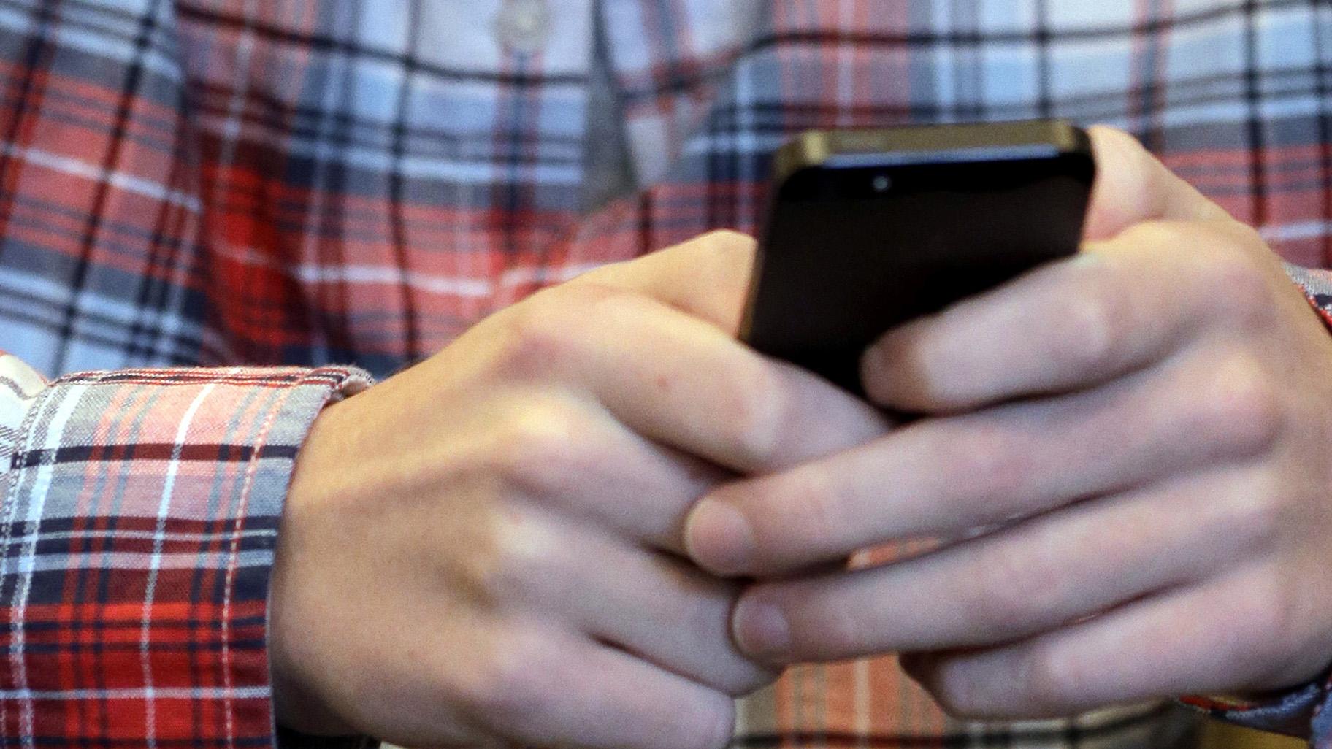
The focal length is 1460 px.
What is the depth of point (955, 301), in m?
0.28
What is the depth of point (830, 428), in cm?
29.6
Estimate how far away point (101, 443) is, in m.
0.35
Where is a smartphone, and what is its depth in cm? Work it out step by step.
Pixel: (906, 229)
Opposite edges: (746, 301), (1089, 147)
Size in the image = sqrt((1089 - 746)^2 + (301 - 147)^2) = 376 px
True size: about 6.8 cm
Depth = focal length * true size / size in the image = 1460 * 6.8 / 376 = 26.4 cm
